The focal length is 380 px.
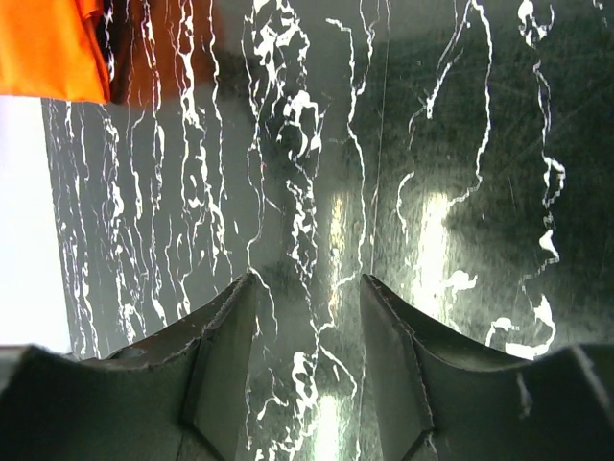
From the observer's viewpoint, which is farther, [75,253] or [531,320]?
[75,253]

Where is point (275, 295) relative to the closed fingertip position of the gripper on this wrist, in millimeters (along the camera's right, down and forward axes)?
(-26, 29, 149)

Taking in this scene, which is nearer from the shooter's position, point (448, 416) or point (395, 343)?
point (448, 416)

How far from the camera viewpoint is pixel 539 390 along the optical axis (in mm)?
40

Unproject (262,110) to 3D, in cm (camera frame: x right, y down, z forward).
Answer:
(-3.6, -9.1, 27.7)

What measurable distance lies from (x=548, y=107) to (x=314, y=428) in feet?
0.88

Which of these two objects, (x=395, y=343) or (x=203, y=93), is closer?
(x=395, y=343)

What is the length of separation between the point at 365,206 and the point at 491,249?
0.08 metres

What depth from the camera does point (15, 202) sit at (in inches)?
23.77

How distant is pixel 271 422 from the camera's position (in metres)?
0.33

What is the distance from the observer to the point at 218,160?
0.32 metres

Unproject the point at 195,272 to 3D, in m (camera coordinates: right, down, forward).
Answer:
(-0.113, 0.037, 0.367)

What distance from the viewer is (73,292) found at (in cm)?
60.5

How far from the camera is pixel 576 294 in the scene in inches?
6.67

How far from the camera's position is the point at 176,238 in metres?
0.38

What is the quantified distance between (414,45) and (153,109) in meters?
0.28

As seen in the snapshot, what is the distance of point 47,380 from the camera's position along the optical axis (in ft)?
0.12

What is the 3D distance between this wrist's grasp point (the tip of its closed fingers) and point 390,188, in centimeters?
9.8

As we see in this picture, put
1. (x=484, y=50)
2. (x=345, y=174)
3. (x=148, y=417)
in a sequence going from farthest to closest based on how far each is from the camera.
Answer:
(x=345, y=174) > (x=484, y=50) > (x=148, y=417)

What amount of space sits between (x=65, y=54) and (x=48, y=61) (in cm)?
2.1

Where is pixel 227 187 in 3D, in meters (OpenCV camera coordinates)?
(-0.070, -0.039, 0.315)

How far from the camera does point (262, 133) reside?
28.1 centimetres

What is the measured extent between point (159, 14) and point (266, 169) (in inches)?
7.64

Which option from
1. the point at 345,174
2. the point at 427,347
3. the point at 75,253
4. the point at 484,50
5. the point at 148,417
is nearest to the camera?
the point at 148,417

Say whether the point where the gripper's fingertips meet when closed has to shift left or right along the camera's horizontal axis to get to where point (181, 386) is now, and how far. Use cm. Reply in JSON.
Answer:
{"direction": "left", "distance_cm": 2.1}

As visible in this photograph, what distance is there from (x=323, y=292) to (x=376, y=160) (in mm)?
99

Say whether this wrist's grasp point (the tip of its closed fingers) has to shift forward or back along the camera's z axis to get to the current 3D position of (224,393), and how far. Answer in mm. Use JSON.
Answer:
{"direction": "back", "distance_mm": 52}
